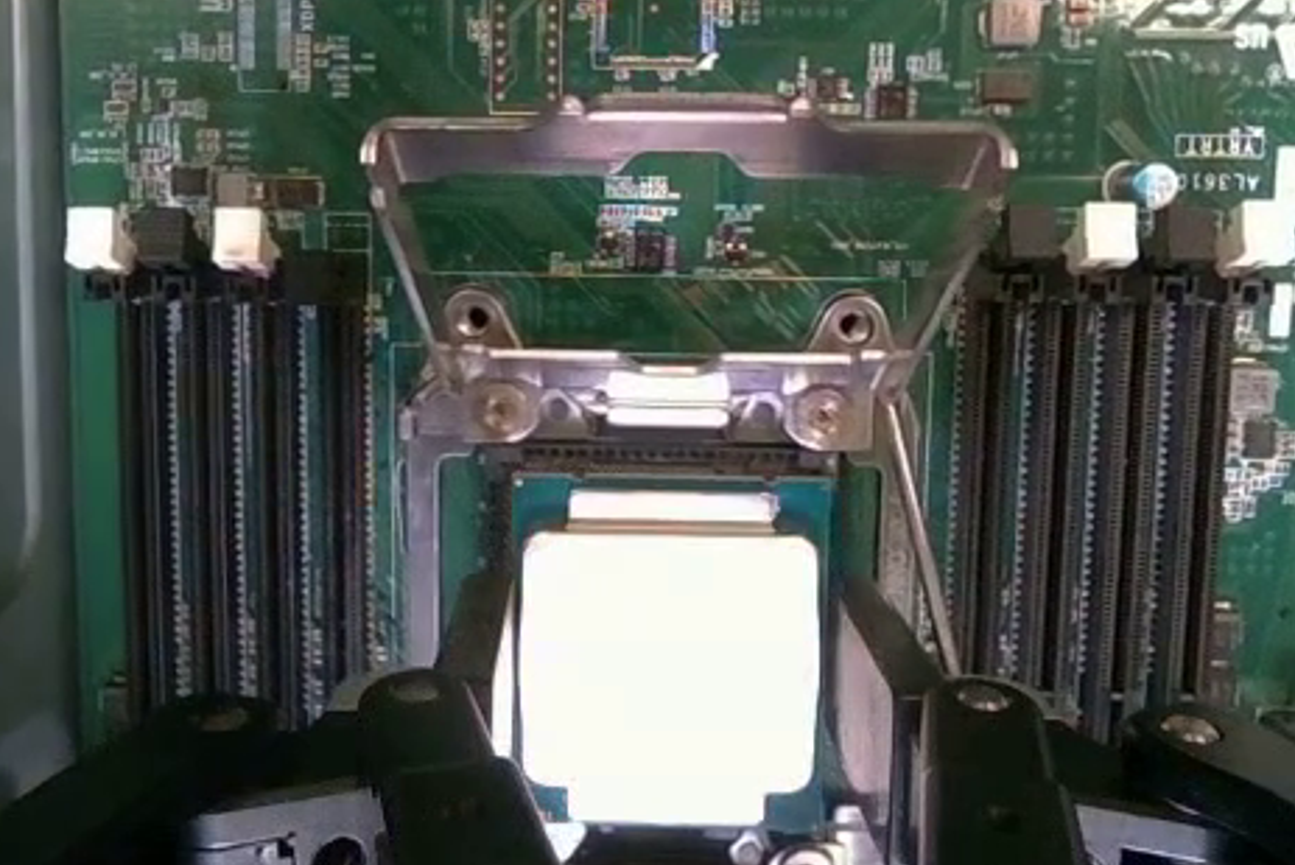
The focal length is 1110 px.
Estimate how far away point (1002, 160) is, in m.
0.10
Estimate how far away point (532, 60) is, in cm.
16.0
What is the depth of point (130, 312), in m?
0.16
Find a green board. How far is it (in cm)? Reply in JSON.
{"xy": [1198, 29], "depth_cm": 15.4}
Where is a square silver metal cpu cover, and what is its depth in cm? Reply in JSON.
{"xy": [669, 611], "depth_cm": 14.1}
